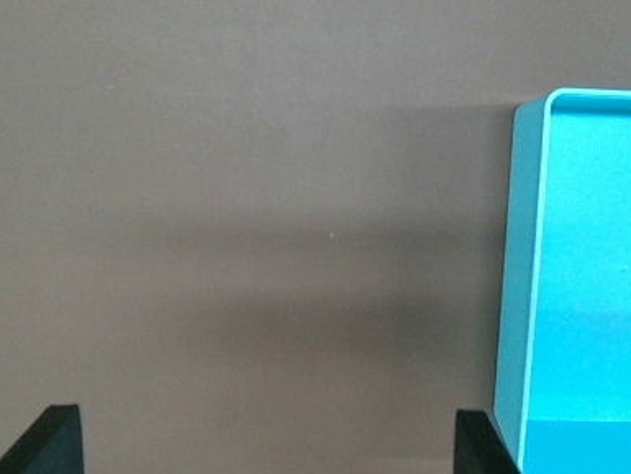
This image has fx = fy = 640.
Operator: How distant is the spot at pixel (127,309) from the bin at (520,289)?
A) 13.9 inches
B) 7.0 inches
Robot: A)
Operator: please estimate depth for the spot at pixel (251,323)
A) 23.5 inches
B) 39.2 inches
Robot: A)
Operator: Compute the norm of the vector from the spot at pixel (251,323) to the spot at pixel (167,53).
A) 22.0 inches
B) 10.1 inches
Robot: B)
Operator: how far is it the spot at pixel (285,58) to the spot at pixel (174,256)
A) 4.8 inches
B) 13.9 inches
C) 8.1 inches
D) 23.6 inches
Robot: C)
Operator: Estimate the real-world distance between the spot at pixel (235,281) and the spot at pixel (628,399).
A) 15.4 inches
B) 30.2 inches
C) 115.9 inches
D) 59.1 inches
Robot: A)
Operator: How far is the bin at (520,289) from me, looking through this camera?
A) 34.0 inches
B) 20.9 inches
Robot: B)
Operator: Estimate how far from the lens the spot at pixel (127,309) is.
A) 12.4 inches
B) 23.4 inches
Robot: B)
